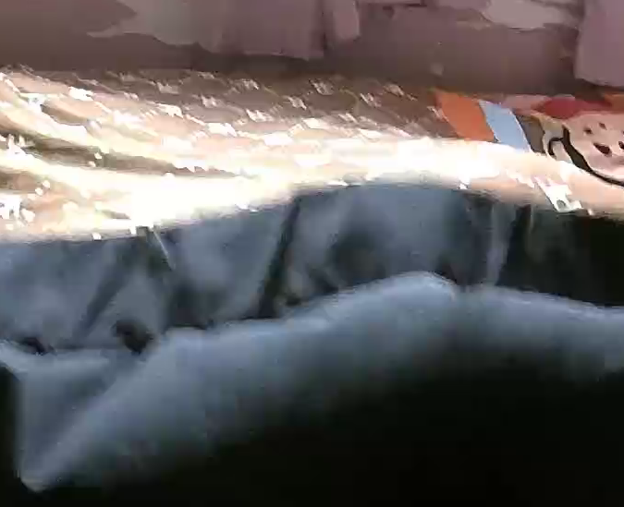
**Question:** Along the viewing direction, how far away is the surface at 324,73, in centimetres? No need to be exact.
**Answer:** About 85 cm

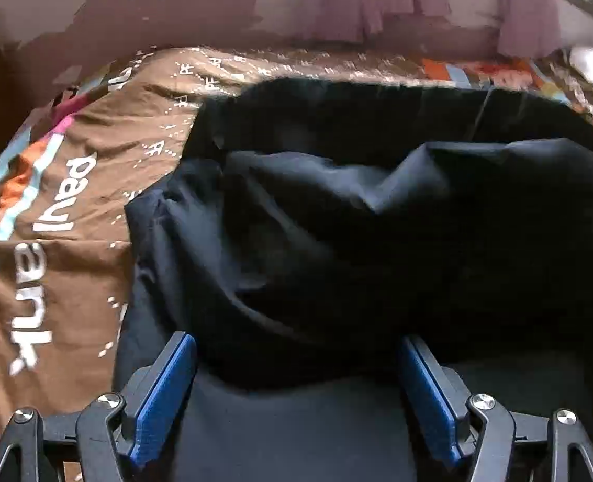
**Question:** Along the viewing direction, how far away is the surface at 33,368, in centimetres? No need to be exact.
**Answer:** About 20 cm

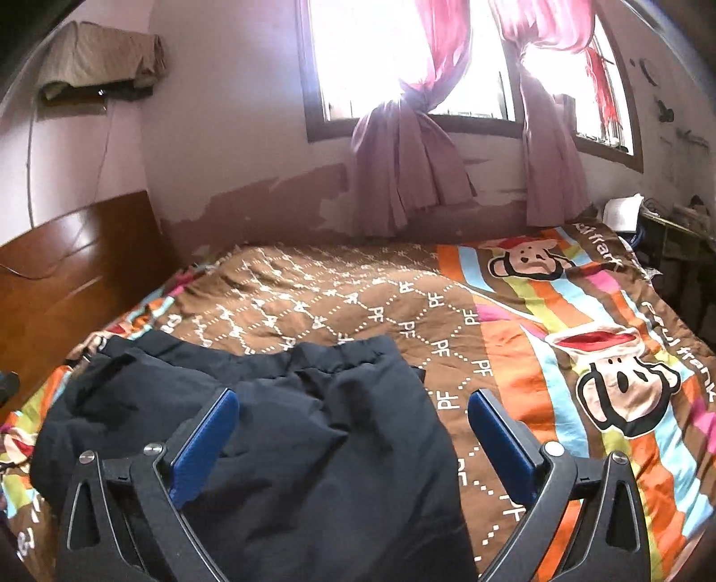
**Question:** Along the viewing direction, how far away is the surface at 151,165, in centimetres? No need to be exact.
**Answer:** About 97 cm

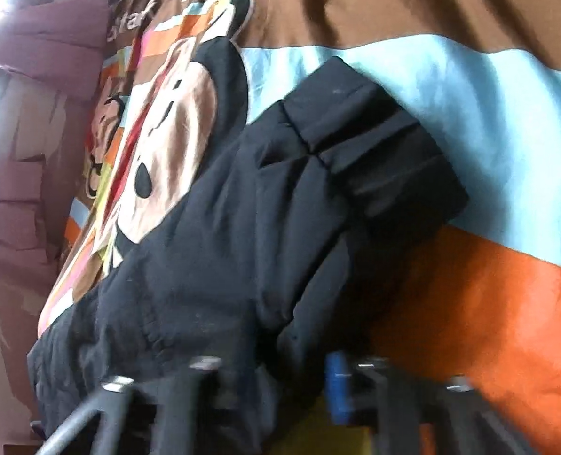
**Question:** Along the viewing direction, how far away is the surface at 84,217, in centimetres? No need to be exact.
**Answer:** About 64 cm

